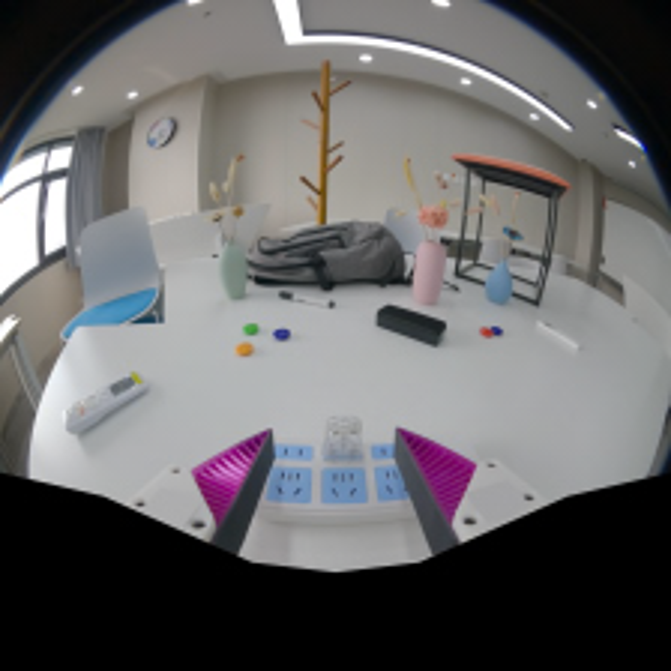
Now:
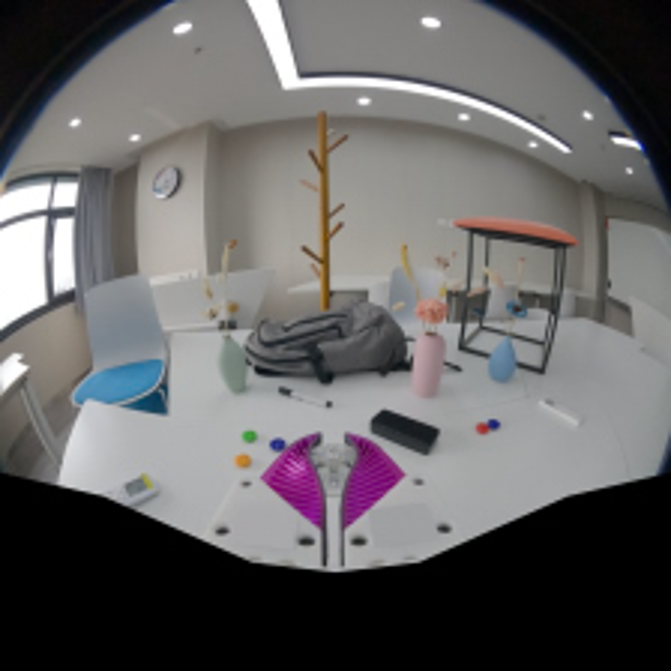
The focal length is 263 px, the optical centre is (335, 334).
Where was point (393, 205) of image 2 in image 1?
[389, 154]
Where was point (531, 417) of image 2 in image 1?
[531, 333]
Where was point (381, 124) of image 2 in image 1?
[381, 80]
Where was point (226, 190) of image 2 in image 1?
[221, 137]
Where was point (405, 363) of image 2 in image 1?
[404, 279]
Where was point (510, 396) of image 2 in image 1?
[508, 315]
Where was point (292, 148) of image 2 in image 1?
[290, 98]
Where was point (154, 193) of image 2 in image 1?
[148, 144]
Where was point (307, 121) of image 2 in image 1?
[306, 74]
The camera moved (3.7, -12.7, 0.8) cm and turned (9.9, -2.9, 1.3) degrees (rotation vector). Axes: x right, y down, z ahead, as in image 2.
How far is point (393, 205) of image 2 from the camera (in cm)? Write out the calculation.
In image 1: (389, 154)
Lens distortion: too large to triangulate
Depth by eye ≈ 244.5 cm
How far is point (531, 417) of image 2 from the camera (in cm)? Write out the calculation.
In image 1: (531, 333)
Lens distortion: too large to triangulate
Depth by eye ≈ 47.1 cm
